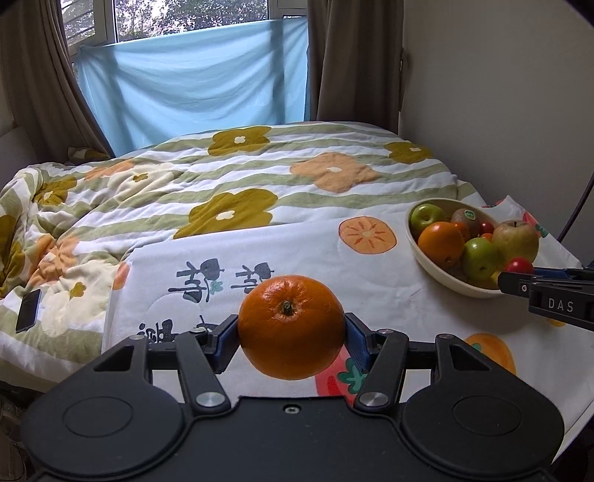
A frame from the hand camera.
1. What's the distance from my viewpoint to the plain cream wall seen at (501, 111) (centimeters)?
approx. 70.8 cm
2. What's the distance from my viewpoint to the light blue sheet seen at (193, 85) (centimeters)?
approx. 122.3 cm
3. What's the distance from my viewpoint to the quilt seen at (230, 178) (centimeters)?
approx. 87.5 cm
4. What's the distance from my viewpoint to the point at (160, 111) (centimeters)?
approx. 125.8 cm
